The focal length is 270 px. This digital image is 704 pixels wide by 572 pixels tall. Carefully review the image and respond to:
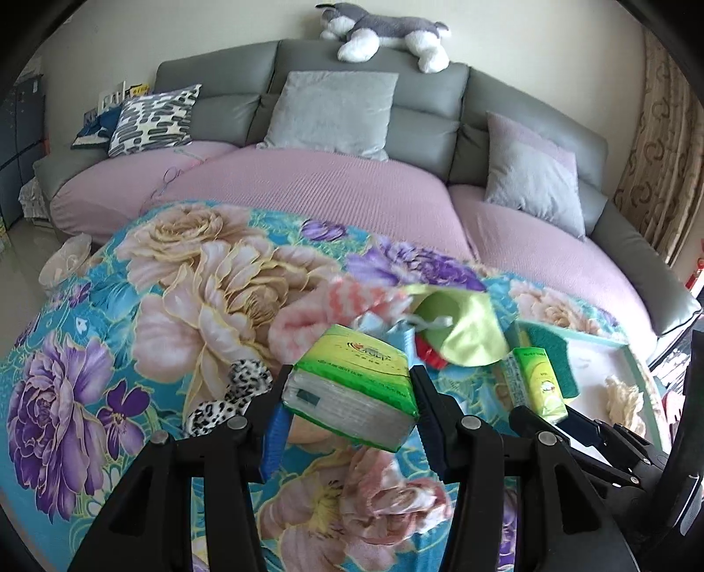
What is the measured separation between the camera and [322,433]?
0.188m

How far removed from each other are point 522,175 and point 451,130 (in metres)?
0.330

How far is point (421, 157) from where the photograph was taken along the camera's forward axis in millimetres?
824

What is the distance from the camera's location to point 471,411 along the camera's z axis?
0.225 m

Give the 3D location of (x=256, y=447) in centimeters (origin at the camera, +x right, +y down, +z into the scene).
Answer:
(-2.8, 4.4, 7.0)

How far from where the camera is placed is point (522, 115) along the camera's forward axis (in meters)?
0.704

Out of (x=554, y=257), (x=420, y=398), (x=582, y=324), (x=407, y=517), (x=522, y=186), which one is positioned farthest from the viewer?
(x=522, y=186)

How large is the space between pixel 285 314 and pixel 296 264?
4.22 inches

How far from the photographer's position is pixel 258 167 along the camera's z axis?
1.873 ft

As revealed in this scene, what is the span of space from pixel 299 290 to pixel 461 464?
10.37 inches

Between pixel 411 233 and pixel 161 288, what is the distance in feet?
1.305

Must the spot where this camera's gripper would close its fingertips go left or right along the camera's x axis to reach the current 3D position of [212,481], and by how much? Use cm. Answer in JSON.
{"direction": "left", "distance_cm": 3.5}

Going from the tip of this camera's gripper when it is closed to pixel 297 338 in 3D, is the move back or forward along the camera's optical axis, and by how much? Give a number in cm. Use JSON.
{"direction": "forward", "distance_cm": 9.0}

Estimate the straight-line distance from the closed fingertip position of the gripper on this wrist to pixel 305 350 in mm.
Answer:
92

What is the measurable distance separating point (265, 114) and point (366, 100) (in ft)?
1.378

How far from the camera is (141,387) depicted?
183 millimetres

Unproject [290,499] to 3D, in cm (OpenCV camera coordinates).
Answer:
(-4.4, 14.2, 15.5)

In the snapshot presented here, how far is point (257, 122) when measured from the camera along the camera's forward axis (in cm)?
85.3

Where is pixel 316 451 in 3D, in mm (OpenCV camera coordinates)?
(-27, 115, 186)

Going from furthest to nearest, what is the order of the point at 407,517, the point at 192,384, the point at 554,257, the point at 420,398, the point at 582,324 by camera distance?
the point at 554,257 → the point at 582,324 → the point at 192,384 → the point at 407,517 → the point at 420,398

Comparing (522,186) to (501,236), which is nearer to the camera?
(501,236)

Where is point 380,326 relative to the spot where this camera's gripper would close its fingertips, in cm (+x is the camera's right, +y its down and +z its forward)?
(2.3, -1.7, 7.6)

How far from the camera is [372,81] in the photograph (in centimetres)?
68.6

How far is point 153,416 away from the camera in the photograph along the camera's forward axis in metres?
0.170

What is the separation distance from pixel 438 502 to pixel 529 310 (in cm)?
31.4

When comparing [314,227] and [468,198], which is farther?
[468,198]
